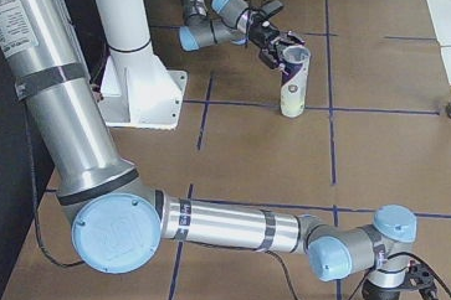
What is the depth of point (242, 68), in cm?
158.3
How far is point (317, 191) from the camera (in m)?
1.27
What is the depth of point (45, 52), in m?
0.57
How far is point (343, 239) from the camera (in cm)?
78.9
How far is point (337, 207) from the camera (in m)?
1.24
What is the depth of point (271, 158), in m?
1.35
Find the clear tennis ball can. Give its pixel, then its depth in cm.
(296, 62), 128.3 cm
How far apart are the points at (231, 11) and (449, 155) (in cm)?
75.8
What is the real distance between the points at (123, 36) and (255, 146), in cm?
47.1
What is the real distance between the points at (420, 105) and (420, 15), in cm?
53.4
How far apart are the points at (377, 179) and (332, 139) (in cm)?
19.1
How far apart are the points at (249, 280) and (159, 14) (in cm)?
119.5
